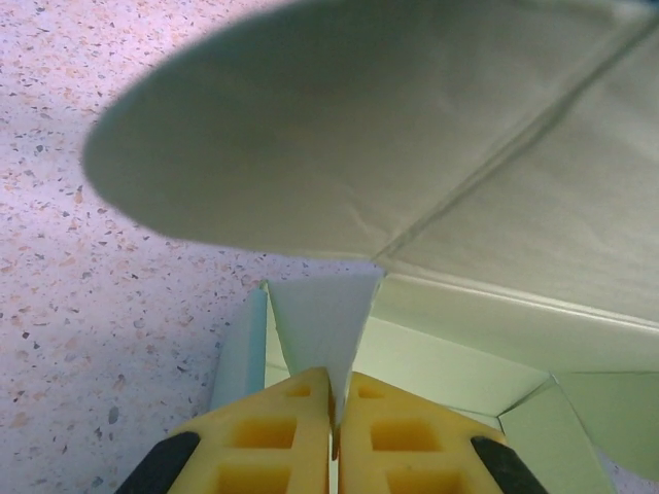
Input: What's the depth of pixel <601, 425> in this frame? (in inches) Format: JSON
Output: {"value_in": 7.5}
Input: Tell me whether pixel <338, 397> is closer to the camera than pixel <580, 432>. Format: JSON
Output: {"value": true}
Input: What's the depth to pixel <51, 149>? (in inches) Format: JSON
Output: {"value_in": 7.0}
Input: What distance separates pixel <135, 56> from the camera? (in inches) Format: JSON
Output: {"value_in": 8.9}
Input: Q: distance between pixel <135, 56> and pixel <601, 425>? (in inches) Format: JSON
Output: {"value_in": 12.3}
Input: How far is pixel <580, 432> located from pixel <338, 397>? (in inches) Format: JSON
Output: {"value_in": 7.2}
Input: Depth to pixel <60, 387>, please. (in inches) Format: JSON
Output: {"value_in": 5.3}
